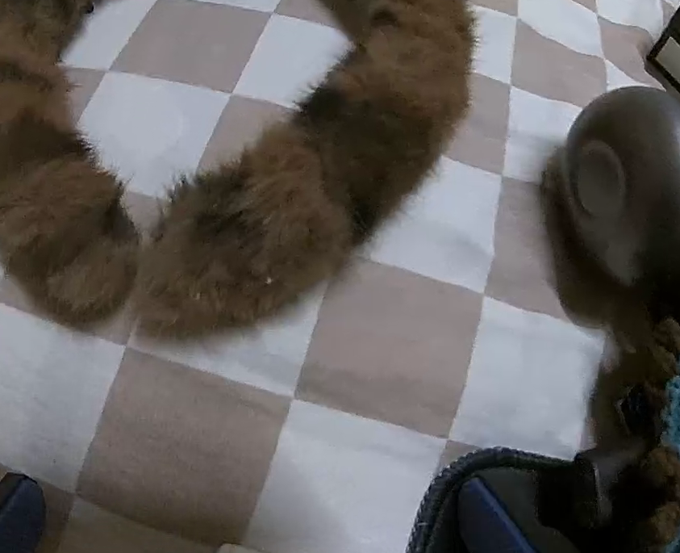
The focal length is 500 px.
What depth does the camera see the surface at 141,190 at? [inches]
Its depth is about 4.3 inches.
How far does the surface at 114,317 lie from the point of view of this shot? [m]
That's 0.099 meters.
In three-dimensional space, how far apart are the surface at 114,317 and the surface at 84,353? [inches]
Roughly 0.4 inches.
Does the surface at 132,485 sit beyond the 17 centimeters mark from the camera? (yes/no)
no
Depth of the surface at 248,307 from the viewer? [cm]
Around 9.0 centimeters.
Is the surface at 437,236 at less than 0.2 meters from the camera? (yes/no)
yes
